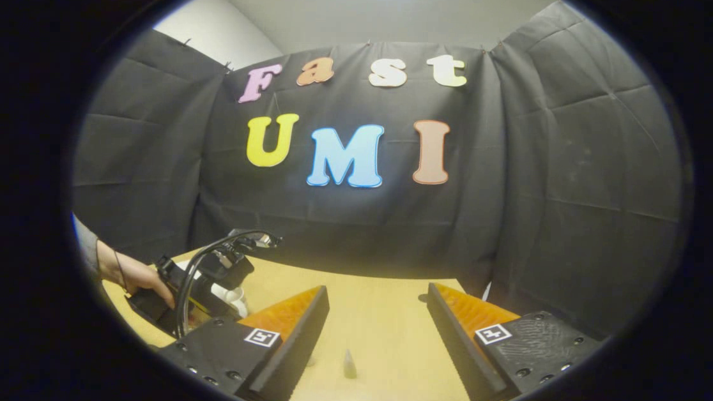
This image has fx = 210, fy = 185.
**What is the true 3D distance from the point at 425,261 to the table near 377,324, in millimeters? Use a full sentence.**
The straight-line distance between the point at 425,261 and the table near 377,324 is 437 millimetres.

**distance from camera to the point at 318,272, in millimeters? Use a full sentence.**
The distance from the camera to the point at 318,272 is 722 millimetres.

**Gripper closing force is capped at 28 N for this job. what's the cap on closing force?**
The closing force is capped at 28 N.

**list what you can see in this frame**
Two gripper jaws with square markers, colourful letters on a black curtain, a hand with a black cabled device, and a small pale pointed object.

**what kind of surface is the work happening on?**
It's a light, yellowish wood-toned tabletop.

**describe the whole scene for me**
A fisheye view looks out between two black and orange gripper jaws. Large colourful letters spelling "Fast UMI" hang on a dark cloth backdrop. At the left, a person's hand is on a black device with cables.

